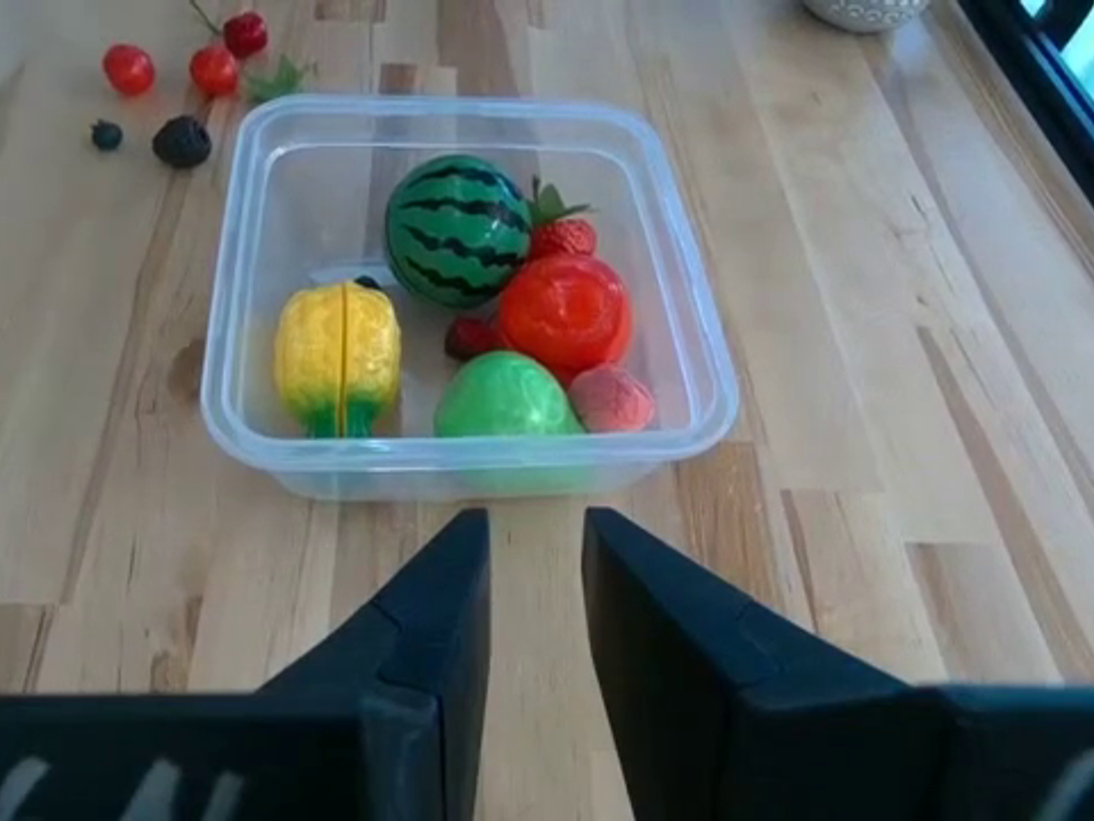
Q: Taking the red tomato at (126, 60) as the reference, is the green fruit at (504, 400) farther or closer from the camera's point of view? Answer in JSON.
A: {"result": "closer"}
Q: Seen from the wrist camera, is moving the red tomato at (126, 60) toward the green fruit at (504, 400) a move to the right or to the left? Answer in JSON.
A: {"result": "right"}
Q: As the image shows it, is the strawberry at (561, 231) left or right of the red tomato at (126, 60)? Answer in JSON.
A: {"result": "right"}
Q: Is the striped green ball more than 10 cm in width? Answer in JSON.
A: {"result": false}
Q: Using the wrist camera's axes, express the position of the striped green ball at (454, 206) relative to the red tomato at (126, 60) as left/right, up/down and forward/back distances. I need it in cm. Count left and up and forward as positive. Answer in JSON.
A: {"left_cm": -17.2, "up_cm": -10.1, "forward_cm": -8.6}
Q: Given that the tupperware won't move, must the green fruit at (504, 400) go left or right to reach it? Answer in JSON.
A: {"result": "left"}
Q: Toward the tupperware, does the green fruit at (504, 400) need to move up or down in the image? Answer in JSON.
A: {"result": "up"}
